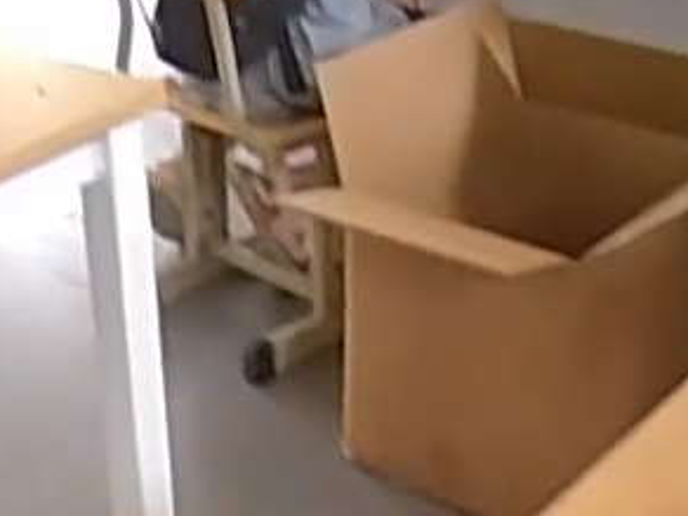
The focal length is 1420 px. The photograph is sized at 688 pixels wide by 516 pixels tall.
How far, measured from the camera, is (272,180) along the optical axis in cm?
214.5

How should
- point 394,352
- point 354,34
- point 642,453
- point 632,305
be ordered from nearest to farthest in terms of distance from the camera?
point 642,453, point 632,305, point 394,352, point 354,34

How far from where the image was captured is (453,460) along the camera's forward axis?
5.728 feet

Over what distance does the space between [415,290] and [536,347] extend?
0.564 feet

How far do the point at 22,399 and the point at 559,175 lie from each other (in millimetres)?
868

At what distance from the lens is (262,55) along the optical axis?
6.117 ft

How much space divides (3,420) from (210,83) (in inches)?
24.73

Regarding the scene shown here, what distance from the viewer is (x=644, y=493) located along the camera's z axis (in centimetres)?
62.5

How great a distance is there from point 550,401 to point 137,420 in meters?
0.603

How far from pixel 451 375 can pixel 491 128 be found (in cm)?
42.1

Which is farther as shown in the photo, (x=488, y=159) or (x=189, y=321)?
(x=189, y=321)

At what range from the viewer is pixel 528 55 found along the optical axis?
1939 mm

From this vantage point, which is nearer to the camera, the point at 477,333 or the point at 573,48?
the point at 477,333

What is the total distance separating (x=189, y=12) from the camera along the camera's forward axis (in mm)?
1882

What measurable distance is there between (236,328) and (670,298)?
2.768 feet

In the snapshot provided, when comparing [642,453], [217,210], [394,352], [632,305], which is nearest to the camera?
[642,453]

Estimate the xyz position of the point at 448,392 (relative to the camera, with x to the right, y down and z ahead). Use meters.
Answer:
(0.124, 0.161, 1.730)

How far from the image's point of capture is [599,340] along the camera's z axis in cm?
158.5

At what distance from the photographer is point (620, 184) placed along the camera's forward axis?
6.420ft

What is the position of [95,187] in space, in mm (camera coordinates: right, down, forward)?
(-192, -55, 1085)

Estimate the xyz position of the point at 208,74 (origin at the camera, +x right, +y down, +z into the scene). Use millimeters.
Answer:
(-185, -251, 1924)

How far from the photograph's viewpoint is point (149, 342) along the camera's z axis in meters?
1.165

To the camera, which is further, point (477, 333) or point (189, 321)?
point (189, 321)
